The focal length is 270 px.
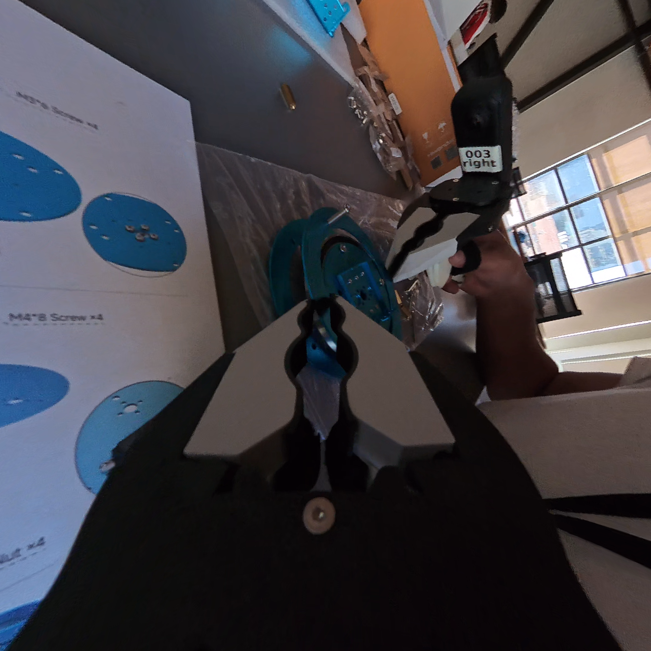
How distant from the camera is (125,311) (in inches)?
4.06

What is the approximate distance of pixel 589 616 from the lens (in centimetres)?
4.2

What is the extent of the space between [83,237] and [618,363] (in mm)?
5631

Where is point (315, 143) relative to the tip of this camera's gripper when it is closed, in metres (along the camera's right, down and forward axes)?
(-0.009, -0.144, 0.086)

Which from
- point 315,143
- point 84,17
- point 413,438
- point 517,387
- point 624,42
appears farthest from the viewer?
point 624,42

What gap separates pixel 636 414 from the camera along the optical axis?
0.828 ft

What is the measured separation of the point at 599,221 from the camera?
14.777 feet

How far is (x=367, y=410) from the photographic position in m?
0.075

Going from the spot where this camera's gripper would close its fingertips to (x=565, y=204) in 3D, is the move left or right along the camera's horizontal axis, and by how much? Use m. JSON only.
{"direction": "right", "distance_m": 4.142}

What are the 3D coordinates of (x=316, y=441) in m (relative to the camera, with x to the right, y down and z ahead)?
(-0.005, 0.067, 0.157)

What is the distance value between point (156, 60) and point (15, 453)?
182 mm

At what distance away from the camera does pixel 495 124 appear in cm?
23.2

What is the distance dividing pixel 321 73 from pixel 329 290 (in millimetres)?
263

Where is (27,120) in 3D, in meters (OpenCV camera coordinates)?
(-0.103, -0.071, 0.094)

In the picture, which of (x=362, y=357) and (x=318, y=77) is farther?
(x=318, y=77)

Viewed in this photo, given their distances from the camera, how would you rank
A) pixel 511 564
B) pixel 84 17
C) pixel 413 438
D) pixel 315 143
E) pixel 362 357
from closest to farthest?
pixel 511 564, pixel 413 438, pixel 362 357, pixel 84 17, pixel 315 143

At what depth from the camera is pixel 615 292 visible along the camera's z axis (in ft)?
14.547

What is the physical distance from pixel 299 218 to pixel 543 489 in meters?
0.287

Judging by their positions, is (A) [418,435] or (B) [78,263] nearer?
(A) [418,435]

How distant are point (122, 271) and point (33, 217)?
0.091ft

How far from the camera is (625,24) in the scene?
4.041 m

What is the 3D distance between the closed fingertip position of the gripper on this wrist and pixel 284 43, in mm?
250

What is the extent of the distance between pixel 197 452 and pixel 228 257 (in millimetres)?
105

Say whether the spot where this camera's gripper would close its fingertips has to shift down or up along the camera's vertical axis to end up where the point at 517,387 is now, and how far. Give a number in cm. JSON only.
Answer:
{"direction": "down", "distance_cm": 11.3}

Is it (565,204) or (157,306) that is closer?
(157,306)

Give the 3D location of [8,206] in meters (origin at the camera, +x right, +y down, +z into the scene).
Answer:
(-0.100, -0.037, 0.086)

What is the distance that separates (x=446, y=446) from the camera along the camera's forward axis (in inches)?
2.59
